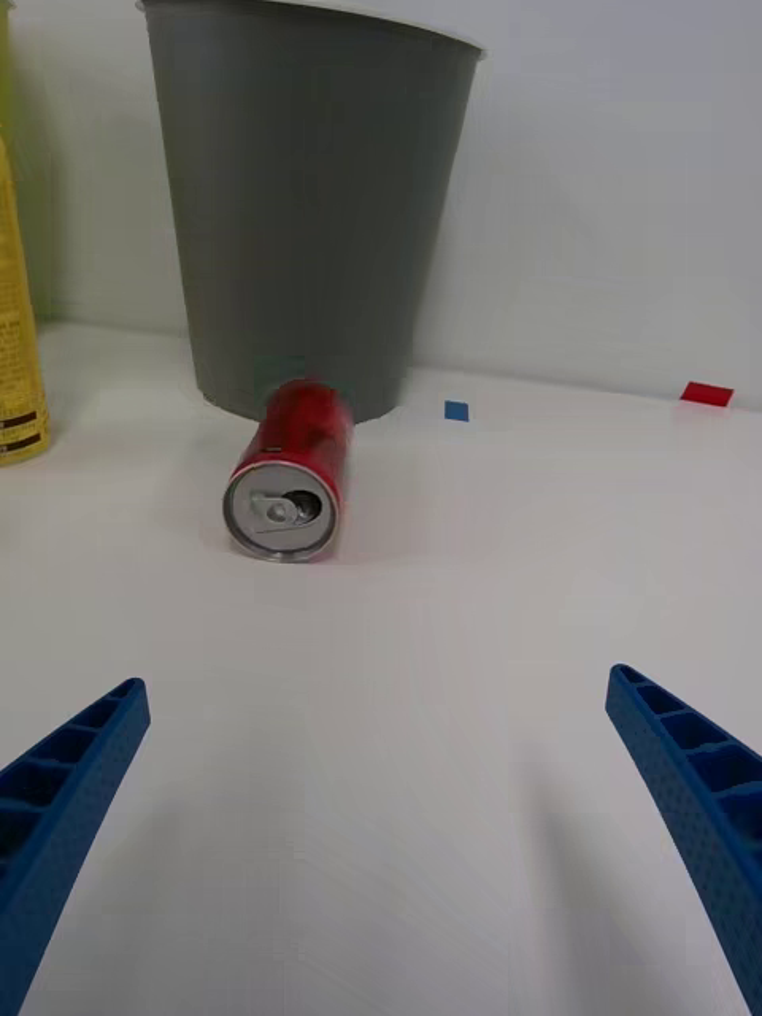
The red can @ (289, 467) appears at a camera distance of 27.0 centimeters.
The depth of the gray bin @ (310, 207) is 35.1 centimeters.
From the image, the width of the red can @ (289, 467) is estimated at 4.9 centimeters.
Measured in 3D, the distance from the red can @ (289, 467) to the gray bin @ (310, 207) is 17.3 centimeters.
